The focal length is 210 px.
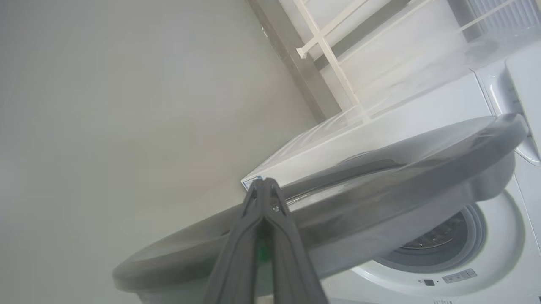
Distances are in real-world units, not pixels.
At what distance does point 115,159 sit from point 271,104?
638mm

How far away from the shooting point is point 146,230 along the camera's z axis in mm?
506

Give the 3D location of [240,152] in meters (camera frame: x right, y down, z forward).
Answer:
(-0.120, 0.022, 0.772)

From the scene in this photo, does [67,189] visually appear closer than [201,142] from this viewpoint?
Yes

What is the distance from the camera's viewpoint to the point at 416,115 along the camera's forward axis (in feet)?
1.246

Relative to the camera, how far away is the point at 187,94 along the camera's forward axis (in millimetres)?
699

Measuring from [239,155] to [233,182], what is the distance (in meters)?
0.103

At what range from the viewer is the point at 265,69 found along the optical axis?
1.009 metres

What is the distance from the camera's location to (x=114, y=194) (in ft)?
1.587

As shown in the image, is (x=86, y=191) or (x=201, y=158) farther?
(x=201, y=158)

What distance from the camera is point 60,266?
0.381 meters

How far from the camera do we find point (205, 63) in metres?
0.784

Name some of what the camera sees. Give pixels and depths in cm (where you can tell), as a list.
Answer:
- washing machine (422, 114): 37.4 cm
- white rack (326, 47)

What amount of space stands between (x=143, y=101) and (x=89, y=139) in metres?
0.175

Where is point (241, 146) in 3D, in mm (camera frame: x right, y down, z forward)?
(-117, 1, 784)

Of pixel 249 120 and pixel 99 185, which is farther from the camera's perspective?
pixel 249 120

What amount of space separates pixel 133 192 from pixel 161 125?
0.209 metres

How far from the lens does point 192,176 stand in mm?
627
